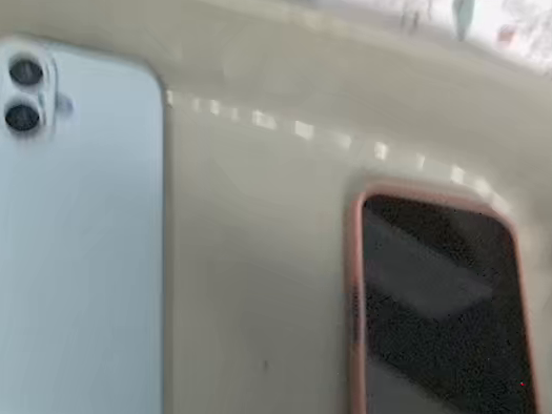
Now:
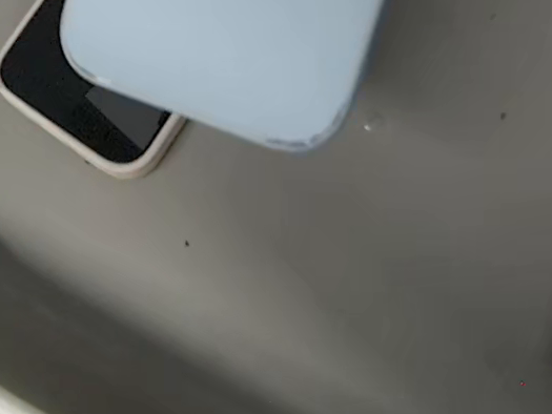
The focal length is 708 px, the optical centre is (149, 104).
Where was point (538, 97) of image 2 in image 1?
[292, 335]
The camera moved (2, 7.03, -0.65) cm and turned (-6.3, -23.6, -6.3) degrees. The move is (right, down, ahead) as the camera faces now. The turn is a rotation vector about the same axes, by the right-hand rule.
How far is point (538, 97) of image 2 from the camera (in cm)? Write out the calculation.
Match in image 1: (292, 335)
Lens distortion: small, but non-square pixels can throw off triangulation
Depth by eye ≈ 25.0 cm
